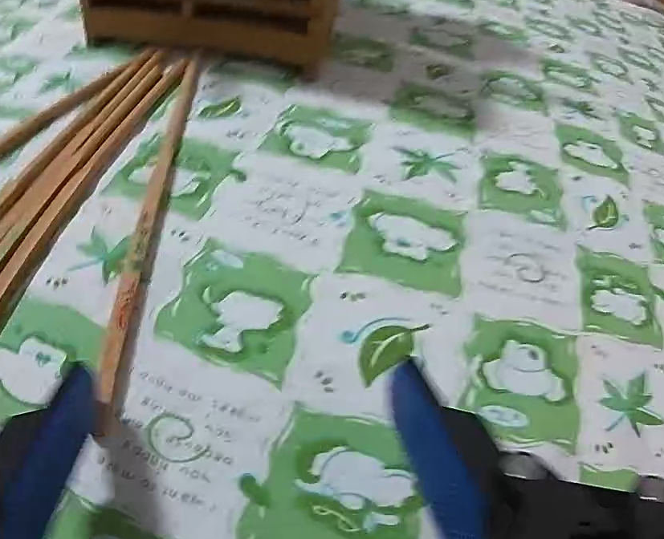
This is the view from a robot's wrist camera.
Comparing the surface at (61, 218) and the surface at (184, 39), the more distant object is the surface at (184, 39).
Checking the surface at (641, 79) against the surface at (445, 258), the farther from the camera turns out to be the surface at (641, 79).
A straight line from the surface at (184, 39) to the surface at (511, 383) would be 229 millimeters long.
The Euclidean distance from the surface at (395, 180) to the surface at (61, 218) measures 132 millimeters.
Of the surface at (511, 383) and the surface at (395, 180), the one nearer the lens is the surface at (511, 383).
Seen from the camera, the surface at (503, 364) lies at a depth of 153 millimeters.
